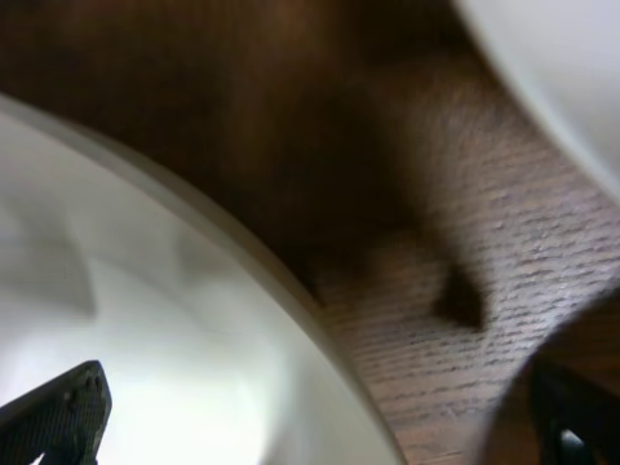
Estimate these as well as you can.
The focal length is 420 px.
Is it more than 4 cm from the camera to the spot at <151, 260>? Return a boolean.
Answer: true
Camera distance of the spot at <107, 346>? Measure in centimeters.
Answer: I'd estimate 11.8 cm.
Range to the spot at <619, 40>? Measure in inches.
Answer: Approximately 3.5 in.
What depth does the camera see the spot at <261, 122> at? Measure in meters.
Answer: I'd say 0.099 m.
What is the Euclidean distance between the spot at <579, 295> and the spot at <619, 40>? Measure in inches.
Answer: My estimate is 2.3 in.
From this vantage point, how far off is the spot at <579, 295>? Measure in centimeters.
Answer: Maybe 10.6 cm.
